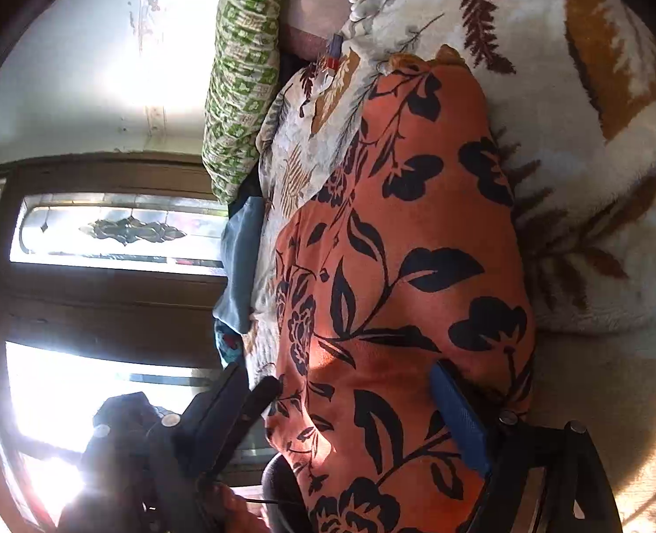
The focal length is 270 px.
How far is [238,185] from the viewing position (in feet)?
2.236

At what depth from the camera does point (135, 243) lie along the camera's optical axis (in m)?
0.994

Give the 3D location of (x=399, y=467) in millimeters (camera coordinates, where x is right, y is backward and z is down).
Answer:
(31, -90, 87)

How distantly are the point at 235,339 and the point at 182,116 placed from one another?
1.014 m

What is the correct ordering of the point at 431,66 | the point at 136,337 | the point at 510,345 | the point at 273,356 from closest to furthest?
the point at 510,345, the point at 431,66, the point at 273,356, the point at 136,337

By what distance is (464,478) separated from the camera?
0.067 meters

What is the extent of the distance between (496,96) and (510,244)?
0.105 m

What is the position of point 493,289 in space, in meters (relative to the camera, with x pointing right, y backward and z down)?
(0.056, -0.079, 0.007)

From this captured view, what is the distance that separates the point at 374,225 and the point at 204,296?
1.139 metres

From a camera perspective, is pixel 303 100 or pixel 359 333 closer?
pixel 359 333

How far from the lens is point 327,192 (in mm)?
204

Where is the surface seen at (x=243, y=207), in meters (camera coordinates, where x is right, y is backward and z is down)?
(-0.224, -0.683, -0.160)

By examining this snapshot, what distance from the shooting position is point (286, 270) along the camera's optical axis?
24.8 centimetres

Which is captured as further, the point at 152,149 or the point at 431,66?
the point at 152,149

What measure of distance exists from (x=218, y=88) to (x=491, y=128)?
0.578 meters

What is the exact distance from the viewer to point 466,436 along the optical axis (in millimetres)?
66

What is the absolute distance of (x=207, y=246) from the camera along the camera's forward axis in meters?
1.152

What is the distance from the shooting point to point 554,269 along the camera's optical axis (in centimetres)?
8.6

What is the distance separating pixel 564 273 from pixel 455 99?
8.9 cm

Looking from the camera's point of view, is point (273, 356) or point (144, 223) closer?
point (273, 356)

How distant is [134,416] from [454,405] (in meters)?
0.248

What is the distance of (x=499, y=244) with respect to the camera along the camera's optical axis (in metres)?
0.082

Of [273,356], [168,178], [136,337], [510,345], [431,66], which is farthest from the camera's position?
[168,178]
